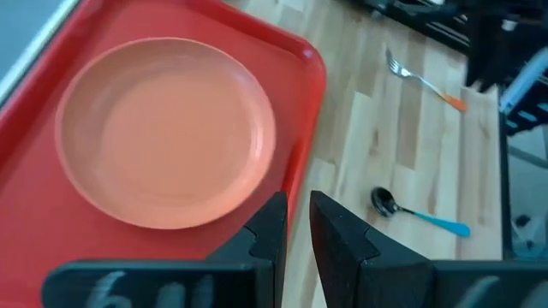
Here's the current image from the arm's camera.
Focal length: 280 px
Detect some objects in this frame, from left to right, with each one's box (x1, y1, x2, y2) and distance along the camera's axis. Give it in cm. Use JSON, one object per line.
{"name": "red tray", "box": [0, 0, 325, 307], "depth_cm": 30.2}
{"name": "orange plate", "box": [55, 38, 276, 229], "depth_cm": 36.3}
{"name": "spoon with blue handle", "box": [371, 187, 471, 237], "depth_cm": 41.6}
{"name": "fork with orange handle", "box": [385, 49, 467, 112], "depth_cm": 53.3}

